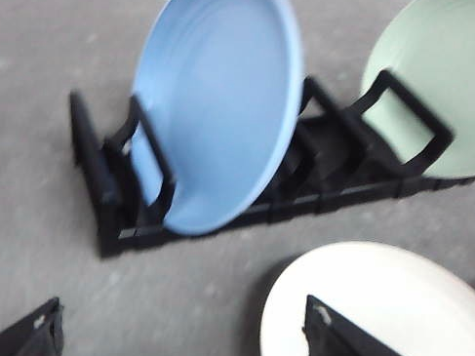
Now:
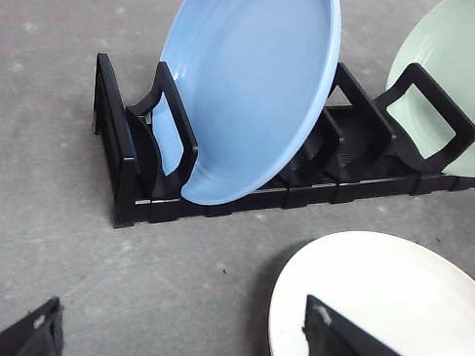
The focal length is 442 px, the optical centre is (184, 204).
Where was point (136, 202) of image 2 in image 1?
[120, 233]
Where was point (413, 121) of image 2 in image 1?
[390, 126]
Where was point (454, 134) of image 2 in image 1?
[431, 136]
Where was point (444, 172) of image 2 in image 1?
[425, 174]
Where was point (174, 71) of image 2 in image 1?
[147, 100]
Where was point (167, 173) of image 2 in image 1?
[148, 203]
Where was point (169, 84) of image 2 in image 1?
[143, 114]
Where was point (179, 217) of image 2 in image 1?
[165, 244]
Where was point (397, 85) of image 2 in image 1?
[371, 91]
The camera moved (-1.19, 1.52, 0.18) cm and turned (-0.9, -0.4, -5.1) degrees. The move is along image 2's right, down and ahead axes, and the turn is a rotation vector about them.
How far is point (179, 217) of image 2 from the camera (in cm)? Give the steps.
In image 1: (165, 244)
Lens distortion: small
With the camera's turn undone = (165, 244) rotated by (0.9, 0.4, 5.1) degrees = (165, 235)
Disparity in y = 235 - 217 = 18 px
Pixels from centre = 235 - 204 = 31 px
Depth = (focal length * move down - pixels from centre * move ahead) / disparity = (442 * 1.52 - 31 * 0.18) / 18 = (671.84 - 5.58) / 18 = 666.26 / 18 = 37.0 cm
